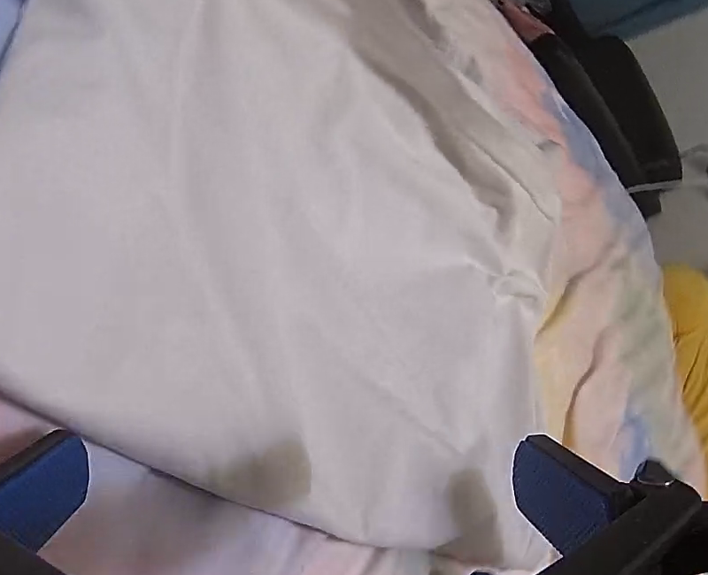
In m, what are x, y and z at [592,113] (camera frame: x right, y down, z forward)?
(0.500, -0.357, 1.285)

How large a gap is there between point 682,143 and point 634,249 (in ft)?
3.373

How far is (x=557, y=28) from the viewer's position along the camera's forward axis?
5.946ft

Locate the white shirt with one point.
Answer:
(219,218)

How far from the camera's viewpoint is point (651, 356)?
82.0cm

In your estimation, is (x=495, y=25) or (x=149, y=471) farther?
(x=495, y=25)

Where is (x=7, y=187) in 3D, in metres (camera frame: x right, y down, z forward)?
(-0.088, -0.026, 0.152)

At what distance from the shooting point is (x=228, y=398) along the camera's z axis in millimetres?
190

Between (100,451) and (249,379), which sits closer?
(100,451)

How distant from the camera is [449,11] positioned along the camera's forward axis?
0.593 m

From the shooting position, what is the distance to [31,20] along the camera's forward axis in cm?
17.3

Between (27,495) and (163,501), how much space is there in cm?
7.2

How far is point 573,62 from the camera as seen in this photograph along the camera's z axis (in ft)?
4.023

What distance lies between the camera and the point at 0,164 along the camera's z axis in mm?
151

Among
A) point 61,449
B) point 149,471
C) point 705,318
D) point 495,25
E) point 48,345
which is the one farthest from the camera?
point 705,318

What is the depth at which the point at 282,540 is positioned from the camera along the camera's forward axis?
7.94 inches

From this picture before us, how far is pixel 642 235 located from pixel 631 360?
0.363m

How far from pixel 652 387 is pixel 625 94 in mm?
1241
